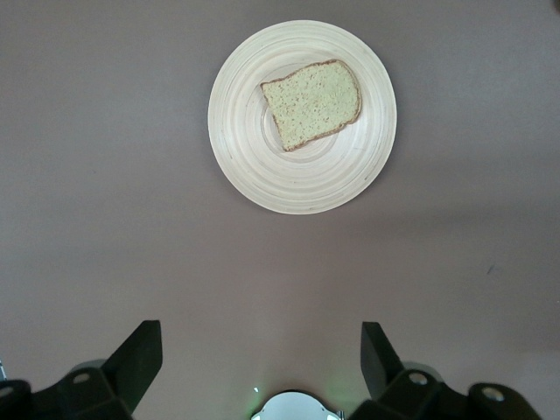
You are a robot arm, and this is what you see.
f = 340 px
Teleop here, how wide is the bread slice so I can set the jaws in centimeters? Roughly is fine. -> Somewhere near 14 centimeters.
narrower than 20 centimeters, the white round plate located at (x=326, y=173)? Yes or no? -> No.
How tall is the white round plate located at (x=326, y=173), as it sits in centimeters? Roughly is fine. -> It's 4 centimeters tall.
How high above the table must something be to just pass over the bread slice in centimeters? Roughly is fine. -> Its top is 4 centimeters up.
